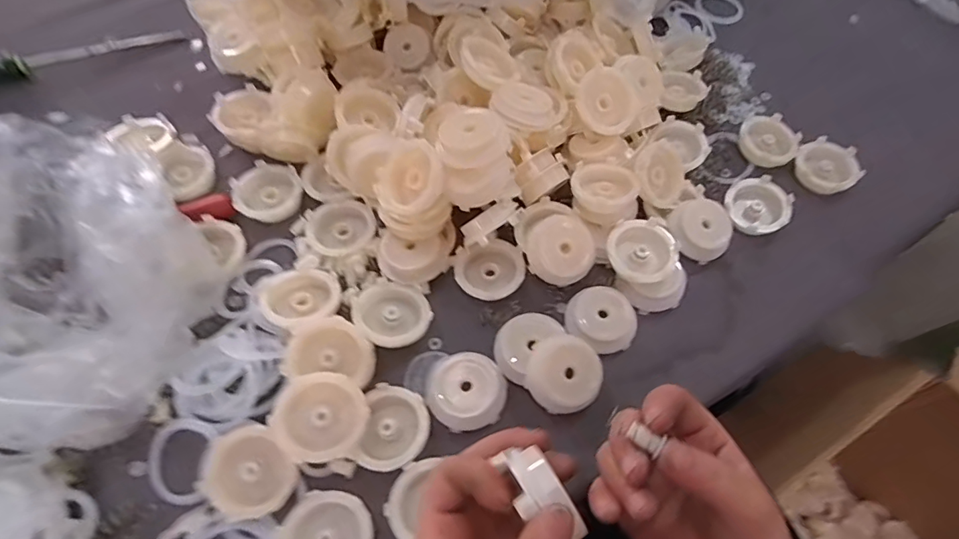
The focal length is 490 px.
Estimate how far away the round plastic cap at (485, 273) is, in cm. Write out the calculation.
Edge pixels: (453, 268), (526, 268)
Physical size ≈ 5.8 cm
Apparent size = 526 - 453 = 73 px
Distance = focal length · physical size / apparent size = 490 · 5.8 / 73 = 38.9 cm
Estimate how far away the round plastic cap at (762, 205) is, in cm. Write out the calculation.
Edge pixels: (724, 205), (793, 205)
Physical size ≈ 6.0 cm
Apparent size = 793 - 724 = 69 px
Distance = focal length · physical size / apparent size = 490 · 6.0 / 69 = 42.6 cm
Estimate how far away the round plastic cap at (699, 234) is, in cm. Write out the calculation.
Edge pixels: (687, 200), (717, 258)
Physical size ≈ 5.4 cm
Apparent size = √((717 - 687)² + (258 - 200)²) = 65 px
Distance = focal length · physical size / apparent size = 490 · 5.4 / 65 = 40.7 cm
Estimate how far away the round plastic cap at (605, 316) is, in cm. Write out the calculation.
Edge pixels: (564, 320), (637, 320)
Physical size ≈ 5.6 cm
Apparent size = 637 - 564 = 73 px
Distance = focal length · physical size / apparent size = 490 · 5.6 / 73 = 37.6 cm
